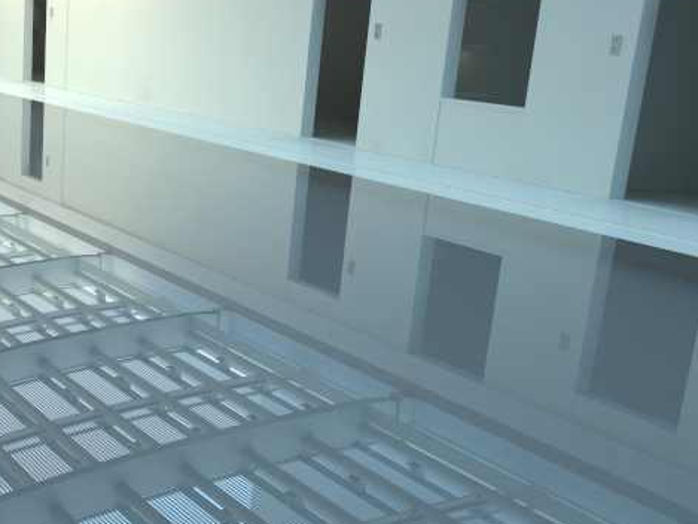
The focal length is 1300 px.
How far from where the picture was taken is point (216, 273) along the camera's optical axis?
345 inches

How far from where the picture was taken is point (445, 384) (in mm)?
6268

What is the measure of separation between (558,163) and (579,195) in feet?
2.52

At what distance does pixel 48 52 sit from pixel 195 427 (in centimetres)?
2923

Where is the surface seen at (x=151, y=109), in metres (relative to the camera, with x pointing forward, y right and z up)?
(26.73, -3.96, 2.98)

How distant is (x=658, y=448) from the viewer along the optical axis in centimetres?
552

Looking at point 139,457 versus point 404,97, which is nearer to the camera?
point 139,457

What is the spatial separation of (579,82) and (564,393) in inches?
425

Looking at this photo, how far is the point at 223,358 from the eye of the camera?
636 cm

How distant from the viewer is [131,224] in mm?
10688

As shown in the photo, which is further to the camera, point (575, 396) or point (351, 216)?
point (351, 216)

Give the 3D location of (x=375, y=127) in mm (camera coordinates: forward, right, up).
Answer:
(20435, 371, 1952)

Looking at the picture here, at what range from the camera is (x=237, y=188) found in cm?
1409

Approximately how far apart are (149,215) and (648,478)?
700cm

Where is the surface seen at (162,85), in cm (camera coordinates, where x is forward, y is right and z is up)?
(2721, -378, 348)

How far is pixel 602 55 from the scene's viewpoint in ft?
53.6

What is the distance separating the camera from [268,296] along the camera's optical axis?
808 cm

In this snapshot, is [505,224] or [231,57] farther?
[231,57]

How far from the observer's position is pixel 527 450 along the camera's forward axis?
529cm

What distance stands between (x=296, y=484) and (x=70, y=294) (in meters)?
3.40

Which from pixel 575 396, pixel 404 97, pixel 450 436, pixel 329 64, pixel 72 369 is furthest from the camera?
pixel 329 64

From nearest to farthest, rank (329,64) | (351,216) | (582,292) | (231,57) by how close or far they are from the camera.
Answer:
(582,292) < (351,216) < (231,57) < (329,64)

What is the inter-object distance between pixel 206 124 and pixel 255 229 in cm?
1285
